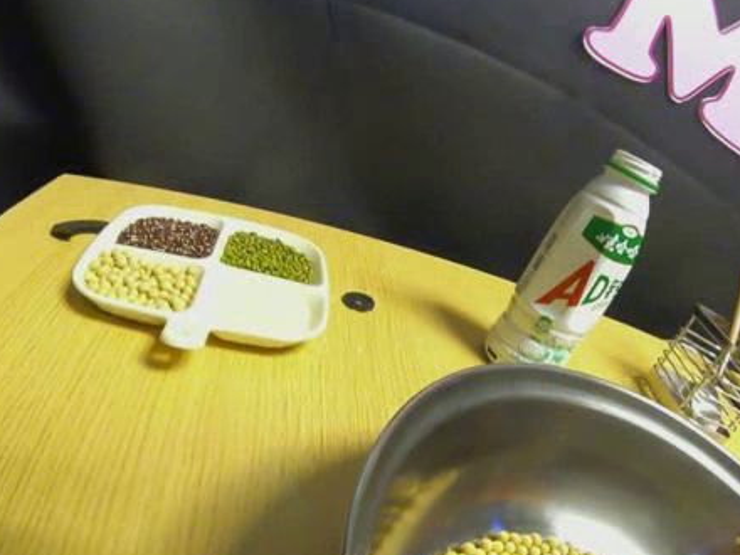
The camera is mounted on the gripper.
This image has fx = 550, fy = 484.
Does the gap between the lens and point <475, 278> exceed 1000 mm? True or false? false
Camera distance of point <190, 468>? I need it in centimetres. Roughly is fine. 19 cm
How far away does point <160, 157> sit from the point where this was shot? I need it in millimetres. 505 mm
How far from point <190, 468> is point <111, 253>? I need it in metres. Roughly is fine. 0.18 m
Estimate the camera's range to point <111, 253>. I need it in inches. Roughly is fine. 12 in
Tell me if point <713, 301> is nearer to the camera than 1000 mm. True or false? true
